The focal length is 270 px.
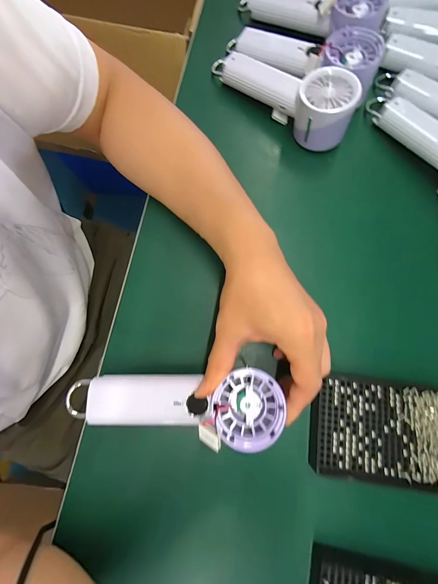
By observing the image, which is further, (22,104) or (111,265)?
(111,265)

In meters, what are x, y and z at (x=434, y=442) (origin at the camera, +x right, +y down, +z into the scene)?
(0.203, 0.139, 0.276)

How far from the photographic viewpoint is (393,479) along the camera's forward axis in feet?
0.90

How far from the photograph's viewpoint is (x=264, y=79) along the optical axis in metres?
0.31

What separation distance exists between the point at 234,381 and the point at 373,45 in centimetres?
39.2

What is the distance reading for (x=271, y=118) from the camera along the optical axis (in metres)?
0.33

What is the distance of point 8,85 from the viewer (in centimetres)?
19.9

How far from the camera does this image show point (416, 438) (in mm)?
278

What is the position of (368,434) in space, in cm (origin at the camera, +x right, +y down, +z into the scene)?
(14.4, 13.3, 28.1)

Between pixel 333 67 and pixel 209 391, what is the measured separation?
358mm

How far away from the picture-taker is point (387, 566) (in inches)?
10.74

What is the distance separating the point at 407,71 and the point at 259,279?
0.34 meters

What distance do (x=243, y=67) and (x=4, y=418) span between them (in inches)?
20.24

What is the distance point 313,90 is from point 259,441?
356 millimetres

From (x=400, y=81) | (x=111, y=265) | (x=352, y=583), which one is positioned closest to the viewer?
(x=352, y=583)

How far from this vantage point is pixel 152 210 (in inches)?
12.49

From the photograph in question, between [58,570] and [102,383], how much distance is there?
0.14 m

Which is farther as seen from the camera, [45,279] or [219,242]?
[45,279]

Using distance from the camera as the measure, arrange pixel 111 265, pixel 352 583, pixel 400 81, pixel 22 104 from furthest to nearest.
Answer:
1. pixel 111 265
2. pixel 400 81
3. pixel 352 583
4. pixel 22 104

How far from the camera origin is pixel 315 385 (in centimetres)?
22.6

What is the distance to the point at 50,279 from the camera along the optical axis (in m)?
0.32

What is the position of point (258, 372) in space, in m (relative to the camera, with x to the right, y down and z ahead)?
(0.034, 0.067, 0.246)

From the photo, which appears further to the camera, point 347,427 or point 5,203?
point 347,427
